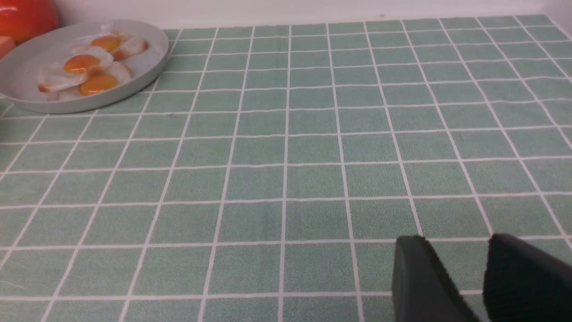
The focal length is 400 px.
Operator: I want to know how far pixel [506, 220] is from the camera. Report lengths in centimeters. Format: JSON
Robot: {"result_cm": 29.0}
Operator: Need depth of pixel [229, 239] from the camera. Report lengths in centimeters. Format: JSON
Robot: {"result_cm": 28.8}
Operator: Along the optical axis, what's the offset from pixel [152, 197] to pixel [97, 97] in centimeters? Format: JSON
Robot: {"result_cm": 7.7}
